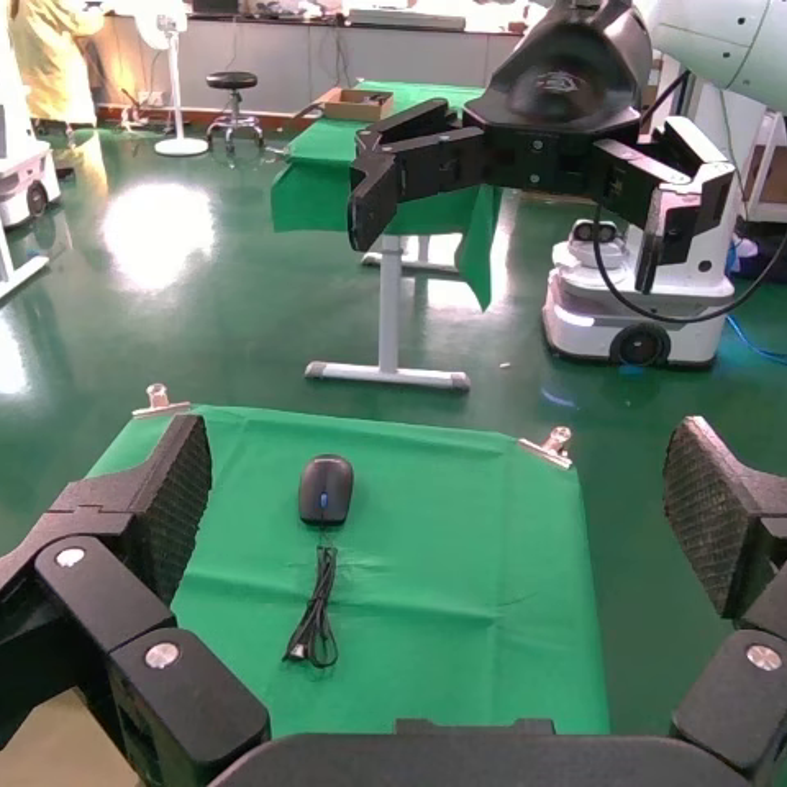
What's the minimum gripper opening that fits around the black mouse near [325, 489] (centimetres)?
5.9 centimetres.

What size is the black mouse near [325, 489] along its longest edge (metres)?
0.084 metres.

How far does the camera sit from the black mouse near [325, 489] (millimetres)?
800 millimetres.

